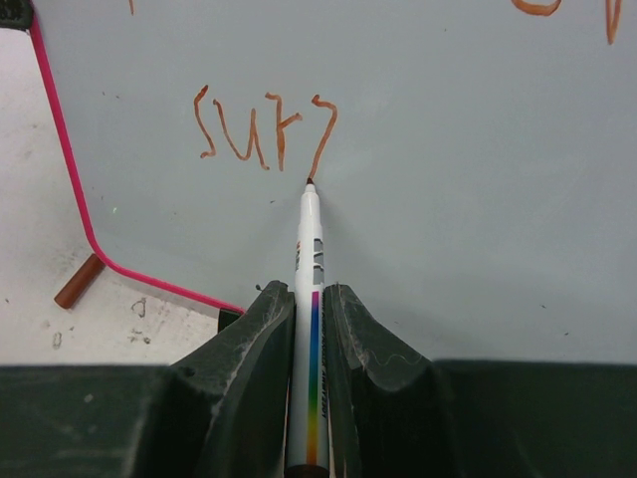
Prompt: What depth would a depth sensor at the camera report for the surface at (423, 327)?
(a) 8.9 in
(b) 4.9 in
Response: a

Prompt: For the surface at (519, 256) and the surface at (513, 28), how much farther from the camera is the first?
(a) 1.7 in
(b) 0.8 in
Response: a

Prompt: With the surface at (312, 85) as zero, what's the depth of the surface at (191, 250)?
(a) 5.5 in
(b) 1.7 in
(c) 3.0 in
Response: c

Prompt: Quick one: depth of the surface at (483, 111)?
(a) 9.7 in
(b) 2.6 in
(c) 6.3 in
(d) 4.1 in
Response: c

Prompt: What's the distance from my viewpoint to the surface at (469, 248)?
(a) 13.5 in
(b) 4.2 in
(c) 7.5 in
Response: c

